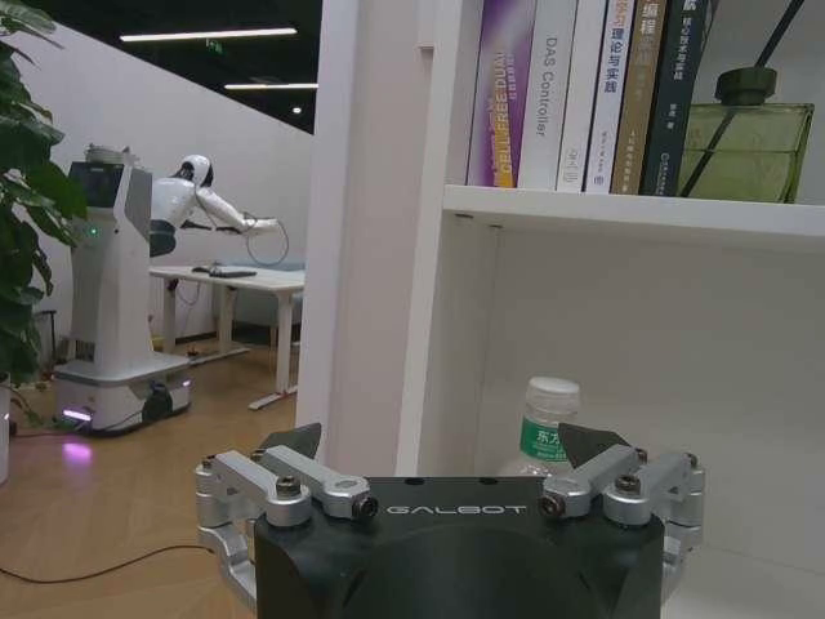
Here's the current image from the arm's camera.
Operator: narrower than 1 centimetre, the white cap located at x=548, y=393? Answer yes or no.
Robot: No
